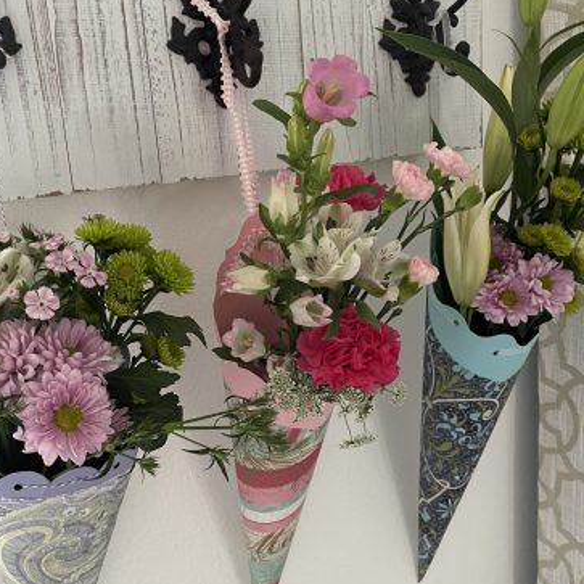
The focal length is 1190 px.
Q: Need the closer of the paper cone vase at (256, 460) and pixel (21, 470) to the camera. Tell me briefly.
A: Pixel (21, 470) is closer to the camera.
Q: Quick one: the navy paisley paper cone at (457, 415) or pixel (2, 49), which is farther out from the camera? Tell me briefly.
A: That would be the navy paisley paper cone at (457, 415).
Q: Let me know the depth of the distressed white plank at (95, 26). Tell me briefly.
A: 0.849m or so.
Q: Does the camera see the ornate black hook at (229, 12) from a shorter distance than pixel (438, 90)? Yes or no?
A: Yes.
